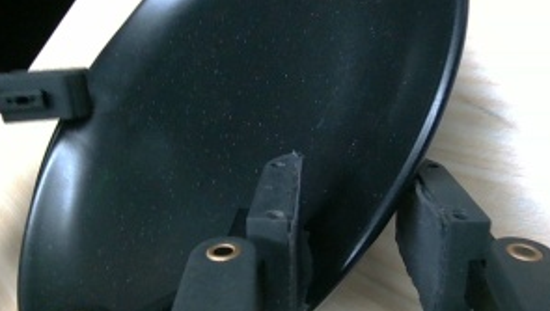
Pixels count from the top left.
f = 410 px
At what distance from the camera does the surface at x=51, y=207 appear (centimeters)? 21.6cm or so.
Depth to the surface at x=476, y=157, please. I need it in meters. I'd say 0.135m.
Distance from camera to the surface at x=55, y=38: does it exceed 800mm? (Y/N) N
